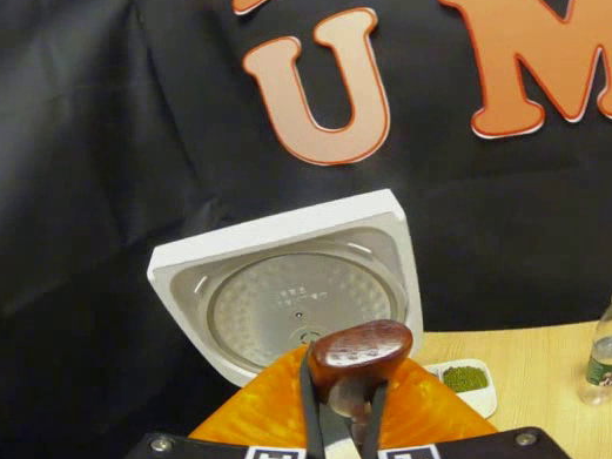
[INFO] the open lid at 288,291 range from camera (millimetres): 334
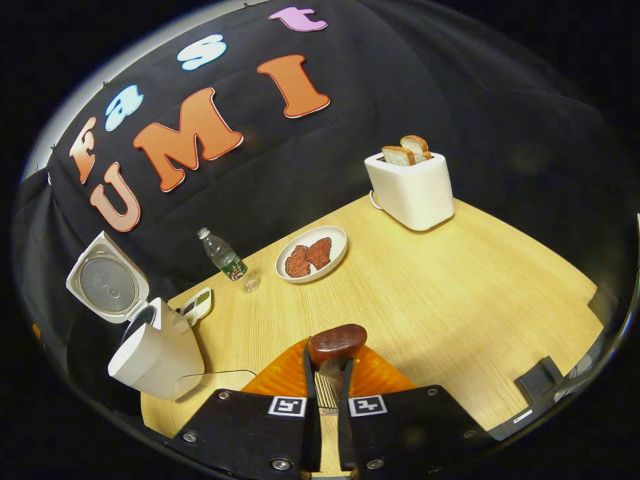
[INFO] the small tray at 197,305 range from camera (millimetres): 591
